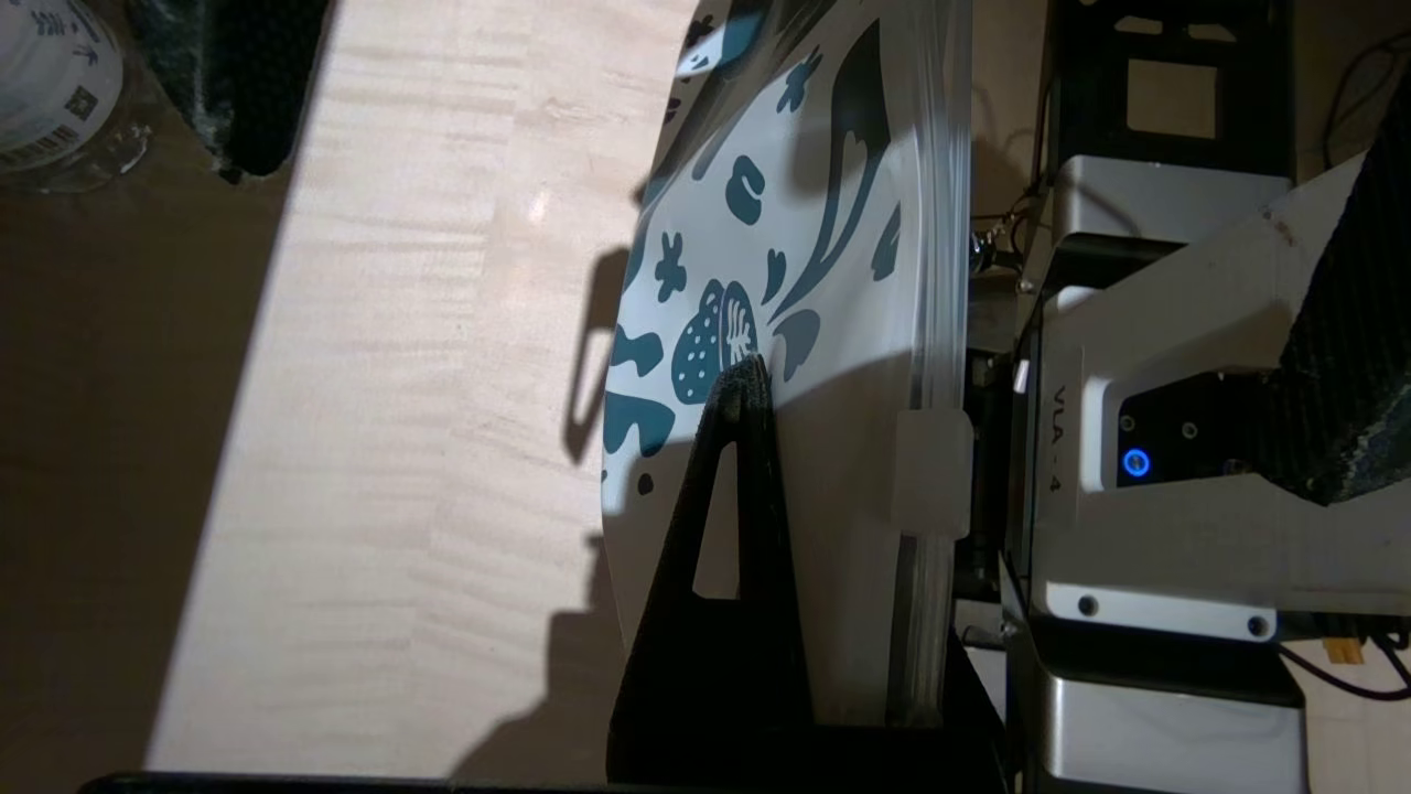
spatial distance the bag to the zip slider - 7 centimetres.
distance camera to the zip slider - 7 centimetres.
